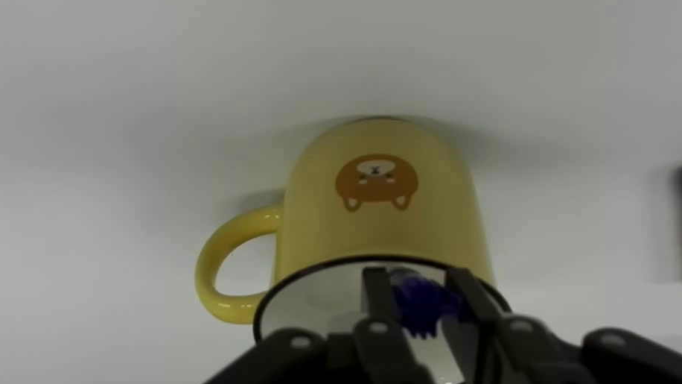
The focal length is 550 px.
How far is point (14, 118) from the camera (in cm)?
24.6
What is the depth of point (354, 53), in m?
0.212
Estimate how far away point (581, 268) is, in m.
0.295
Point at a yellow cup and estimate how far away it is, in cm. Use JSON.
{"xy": [380, 203], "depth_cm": 19.0}
